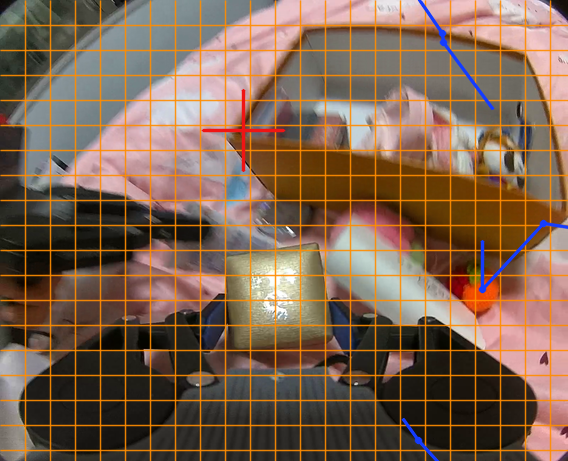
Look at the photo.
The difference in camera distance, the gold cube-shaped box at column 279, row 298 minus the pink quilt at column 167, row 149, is -0.194 m.
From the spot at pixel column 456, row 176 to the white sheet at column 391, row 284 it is 0.089 m.
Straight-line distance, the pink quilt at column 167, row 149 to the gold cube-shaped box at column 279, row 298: 0.292 m.
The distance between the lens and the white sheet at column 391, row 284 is 0.170 m.
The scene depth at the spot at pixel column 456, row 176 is 0.151 m.
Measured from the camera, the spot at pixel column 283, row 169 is 0.252 m away.
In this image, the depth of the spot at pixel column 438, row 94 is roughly 0.285 m.
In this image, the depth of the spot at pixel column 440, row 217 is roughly 0.207 m.
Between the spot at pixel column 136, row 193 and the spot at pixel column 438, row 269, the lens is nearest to the spot at pixel column 438, row 269.
